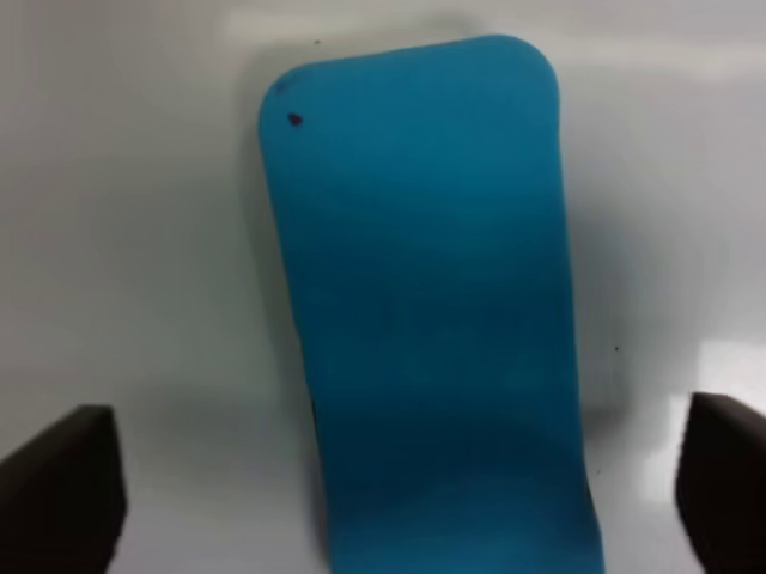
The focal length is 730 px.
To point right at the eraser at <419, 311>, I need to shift 0.5 cm right and 1.7 cm up.
